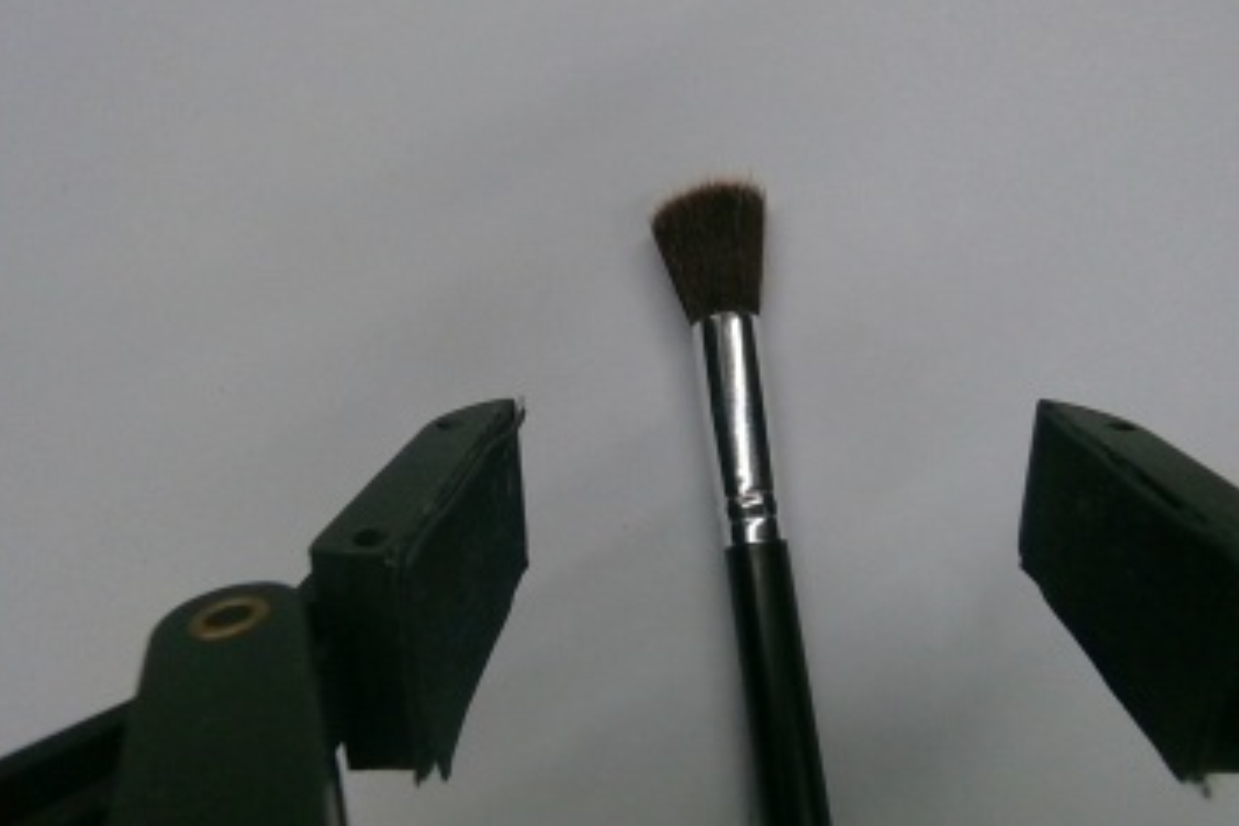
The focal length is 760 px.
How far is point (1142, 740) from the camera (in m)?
0.135
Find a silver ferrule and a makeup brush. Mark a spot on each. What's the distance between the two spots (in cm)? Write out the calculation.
Silver ferrule: pixel (726, 348), depth ≈ 15.5 cm
Makeup brush: pixel (712, 222), depth ≈ 16.2 cm
Difference across the image ≈ 2.8 cm
Depth difference = 16.2 − 15.5 = 0.7 cm
Straight-line distance = √(difference across the image² + depth difference²) = √(2.8² + 0.7²) = 2.9 cm
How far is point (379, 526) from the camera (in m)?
0.070
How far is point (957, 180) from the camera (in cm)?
17.4
